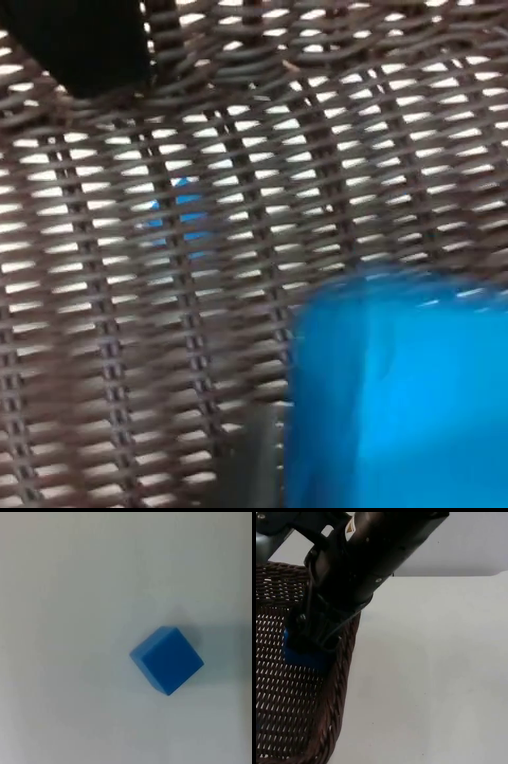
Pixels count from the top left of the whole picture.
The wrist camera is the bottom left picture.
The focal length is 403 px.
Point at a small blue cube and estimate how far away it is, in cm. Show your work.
Position in the image: (167, 660)
Endpoints: (148, 637), (185, 681)
Size in the image = sqrt((185 - 148)**2 + (681 - 637)**2) = 57 px
Real size ~ 3.7 cm
Depth = focal length * real size / size in the image = 403 * 3.7 / 57 = 26.2 cm
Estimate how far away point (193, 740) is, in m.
0.279
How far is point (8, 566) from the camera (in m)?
0.235
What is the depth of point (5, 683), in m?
0.239
